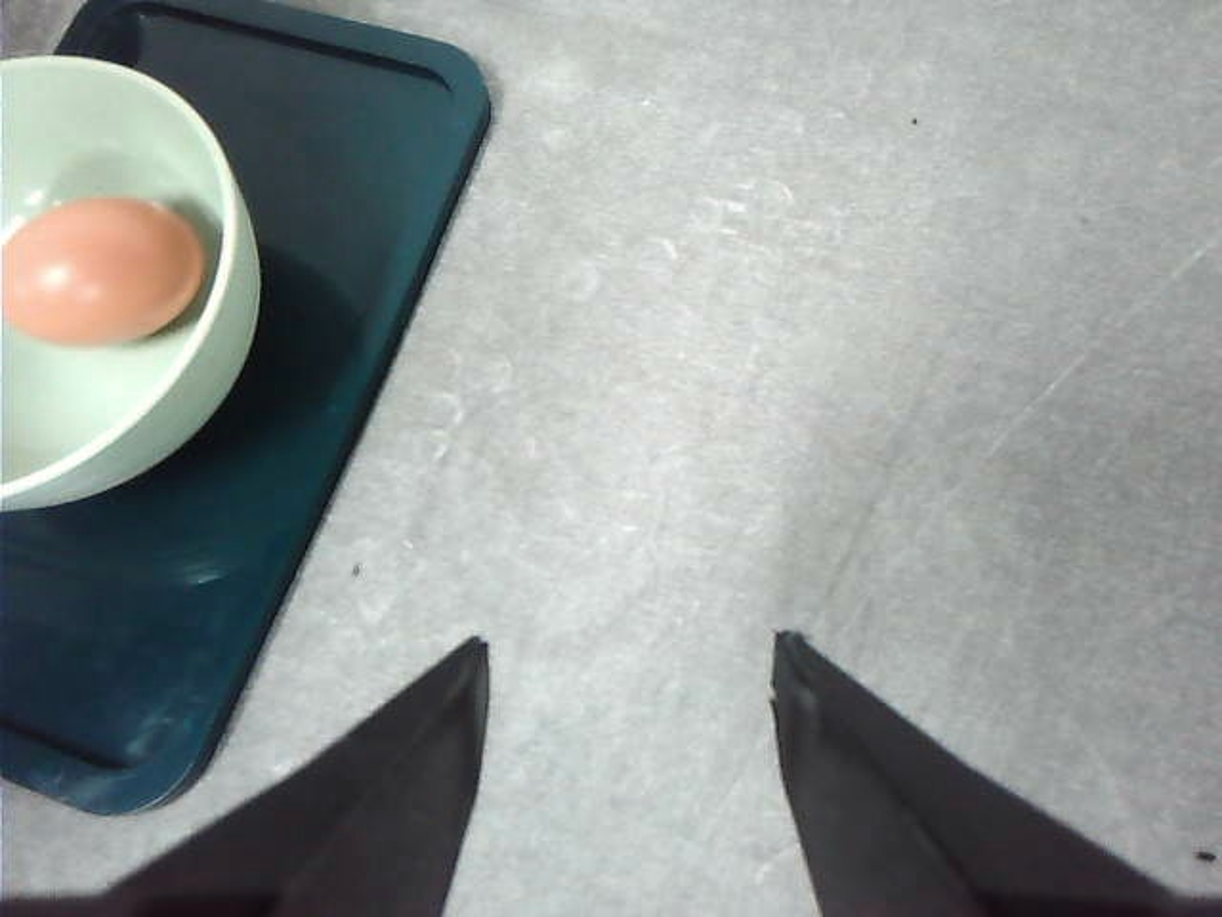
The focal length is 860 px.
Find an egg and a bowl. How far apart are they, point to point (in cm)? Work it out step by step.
Egg: pixel (104, 268), depth: about 24.5 cm
Bowl: pixel (96, 128), depth: about 26.0 cm
Offset in the image plane: about 4.7 cm
Depth offset = 26.0 - 24.5 = 1.5 cm
Total distance = sqrt(offset in the image plane^2 + depth offset^2) = sqrt(4.7^2 + 1.5^2) = 4.9 cm
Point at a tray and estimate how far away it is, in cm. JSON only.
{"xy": [142, 591], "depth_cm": 26.0}
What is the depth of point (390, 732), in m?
0.10
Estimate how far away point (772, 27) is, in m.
0.31
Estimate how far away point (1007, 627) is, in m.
0.25
